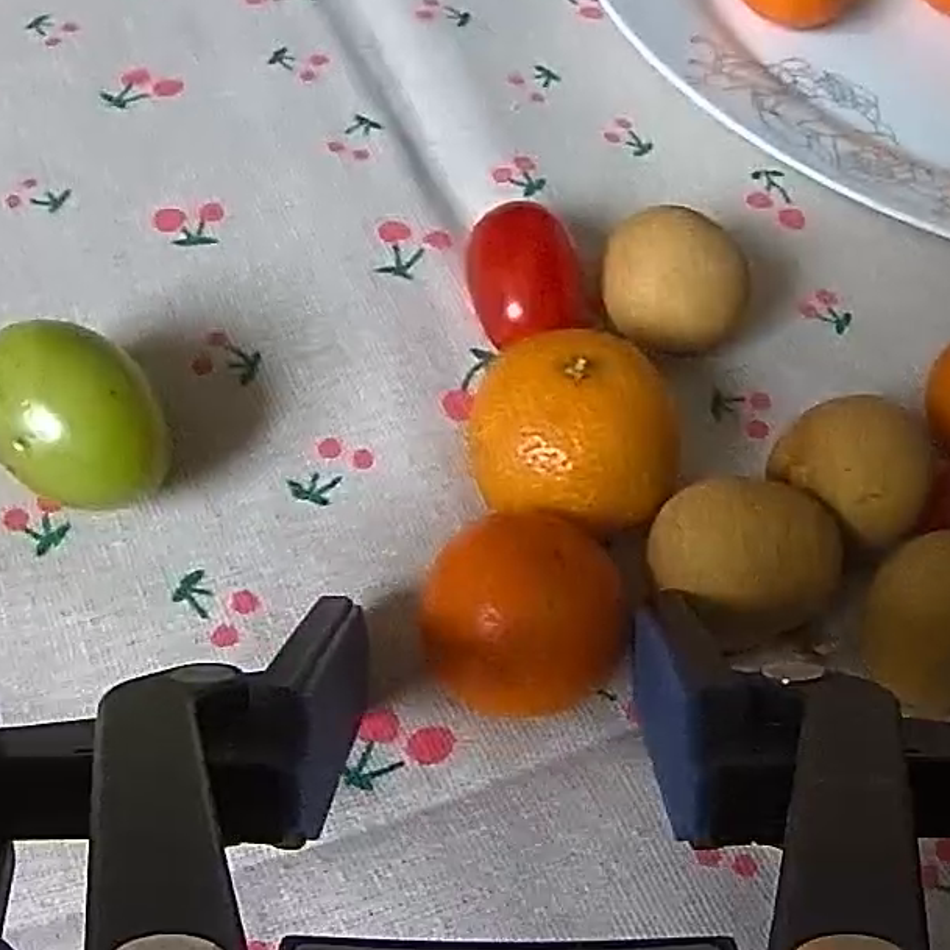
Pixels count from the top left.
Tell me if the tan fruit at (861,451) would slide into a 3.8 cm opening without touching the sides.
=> yes
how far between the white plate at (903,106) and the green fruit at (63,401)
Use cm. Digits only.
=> 20.7
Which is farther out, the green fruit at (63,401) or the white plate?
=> white plate
